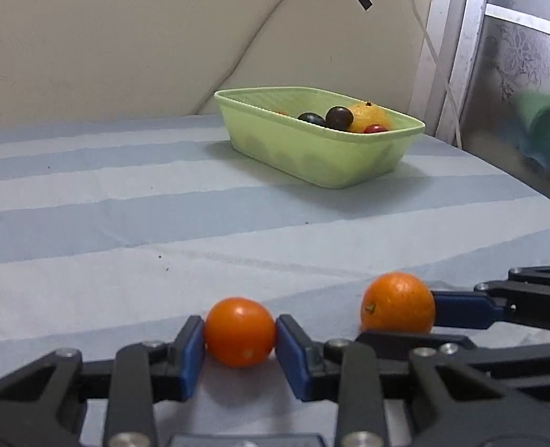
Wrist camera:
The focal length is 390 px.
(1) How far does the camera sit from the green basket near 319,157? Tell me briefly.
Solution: Around 12.1 in.
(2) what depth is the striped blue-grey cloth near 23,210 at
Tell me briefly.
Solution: Roughly 9.1 in from the viewpoint.
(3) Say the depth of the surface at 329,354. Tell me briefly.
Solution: Maybe 4.3 in.
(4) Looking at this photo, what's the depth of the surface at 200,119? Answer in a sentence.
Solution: It's about 19.2 in away.
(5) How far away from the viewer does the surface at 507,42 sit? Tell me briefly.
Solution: Around 21.6 in.
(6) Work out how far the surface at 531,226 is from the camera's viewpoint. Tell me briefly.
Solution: Roughly 13.3 in.
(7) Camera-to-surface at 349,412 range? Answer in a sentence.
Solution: Its depth is about 2.7 in.
